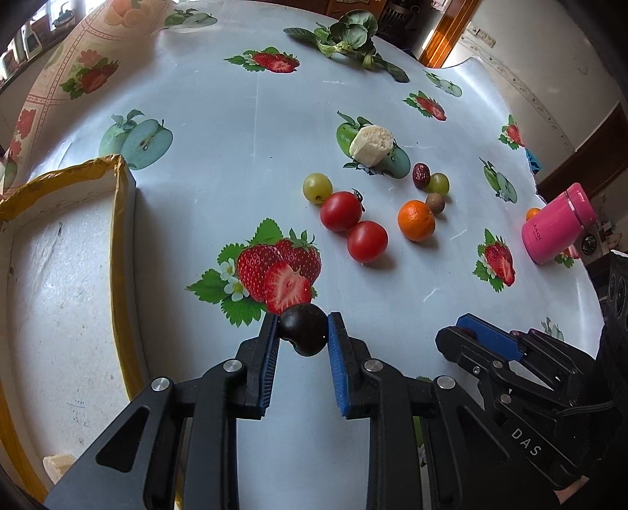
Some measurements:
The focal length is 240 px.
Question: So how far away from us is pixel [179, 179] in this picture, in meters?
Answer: About 0.178 m from the camera.

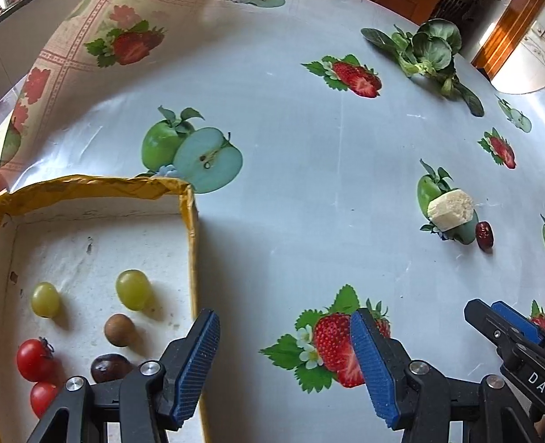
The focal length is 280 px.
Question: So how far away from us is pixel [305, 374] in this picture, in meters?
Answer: About 0.161 m from the camera.

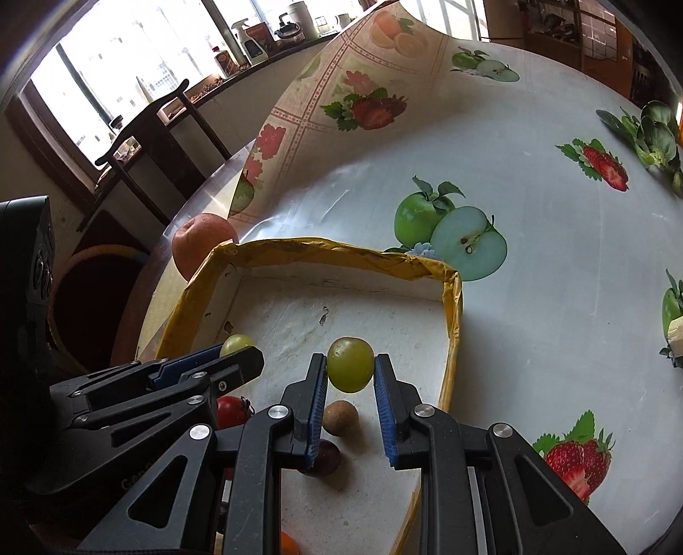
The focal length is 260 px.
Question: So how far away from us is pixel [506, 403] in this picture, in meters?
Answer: About 0.125 m from the camera.

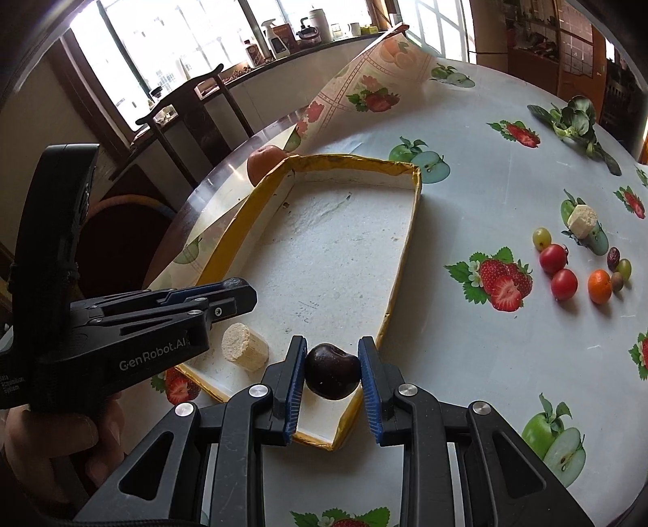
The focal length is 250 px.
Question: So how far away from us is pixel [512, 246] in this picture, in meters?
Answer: About 0.213 m from the camera.

